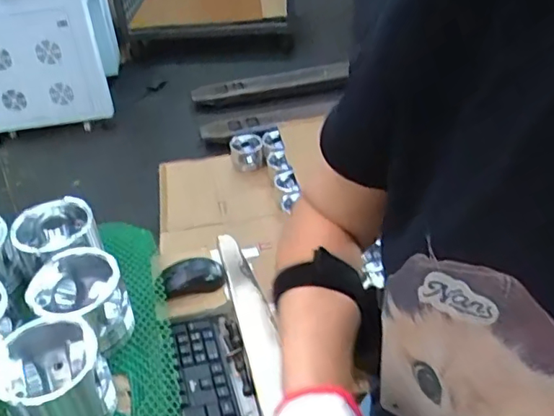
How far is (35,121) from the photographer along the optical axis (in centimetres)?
241.4

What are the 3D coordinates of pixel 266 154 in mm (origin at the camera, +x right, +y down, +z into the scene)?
(-37, -185, 1850)

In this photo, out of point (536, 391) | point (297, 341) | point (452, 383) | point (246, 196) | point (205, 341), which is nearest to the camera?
point (536, 391)

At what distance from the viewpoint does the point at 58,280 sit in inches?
26.50

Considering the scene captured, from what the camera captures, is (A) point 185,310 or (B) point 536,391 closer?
(B) point 536,391

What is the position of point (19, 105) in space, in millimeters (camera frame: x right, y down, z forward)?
(-1155, -461, 2334)

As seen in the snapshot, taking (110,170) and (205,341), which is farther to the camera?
(110,170)

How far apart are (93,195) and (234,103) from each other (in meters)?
0.785

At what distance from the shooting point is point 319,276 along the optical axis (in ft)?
1.268

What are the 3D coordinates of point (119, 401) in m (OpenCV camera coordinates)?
(-0.187, 0.230, 0.625)

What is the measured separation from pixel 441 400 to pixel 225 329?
57.9 centimetres

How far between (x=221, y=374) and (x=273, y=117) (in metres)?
1.805

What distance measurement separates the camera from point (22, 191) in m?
2.257

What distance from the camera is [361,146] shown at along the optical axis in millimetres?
338

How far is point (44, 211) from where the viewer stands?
0.763 m

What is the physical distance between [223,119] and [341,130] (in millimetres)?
2140

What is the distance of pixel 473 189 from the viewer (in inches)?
9.89

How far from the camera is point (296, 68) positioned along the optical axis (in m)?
2.789

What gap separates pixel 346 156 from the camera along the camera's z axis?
1.131ft

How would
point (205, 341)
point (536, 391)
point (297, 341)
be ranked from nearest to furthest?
point (536, 391) → point (297, 341) → point (205, 341)

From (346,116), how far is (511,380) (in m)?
0.171

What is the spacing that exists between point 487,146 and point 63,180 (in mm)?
2301
